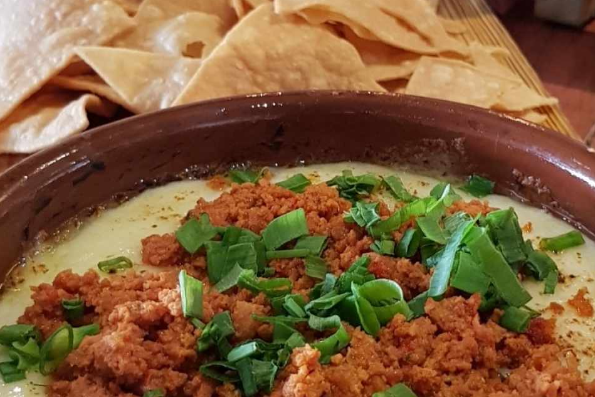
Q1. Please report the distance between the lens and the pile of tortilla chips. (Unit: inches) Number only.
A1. 17.1

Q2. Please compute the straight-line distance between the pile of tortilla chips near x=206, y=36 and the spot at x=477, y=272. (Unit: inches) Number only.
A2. 6.5

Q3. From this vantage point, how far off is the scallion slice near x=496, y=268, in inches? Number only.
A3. 11.9

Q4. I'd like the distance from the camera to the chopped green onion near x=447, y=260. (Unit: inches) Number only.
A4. 12.1

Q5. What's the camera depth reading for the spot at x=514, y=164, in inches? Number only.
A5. 13.4

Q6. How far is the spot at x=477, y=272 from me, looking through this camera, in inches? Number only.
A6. 11.9

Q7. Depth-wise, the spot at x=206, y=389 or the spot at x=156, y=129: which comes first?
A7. spot at x=206, y=389

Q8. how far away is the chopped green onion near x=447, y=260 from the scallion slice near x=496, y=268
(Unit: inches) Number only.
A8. 0.4

